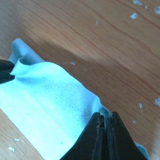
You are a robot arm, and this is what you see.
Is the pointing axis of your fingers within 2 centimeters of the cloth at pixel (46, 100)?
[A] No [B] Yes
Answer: [A]
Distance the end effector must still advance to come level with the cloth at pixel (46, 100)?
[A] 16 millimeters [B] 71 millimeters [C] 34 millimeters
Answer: [C]
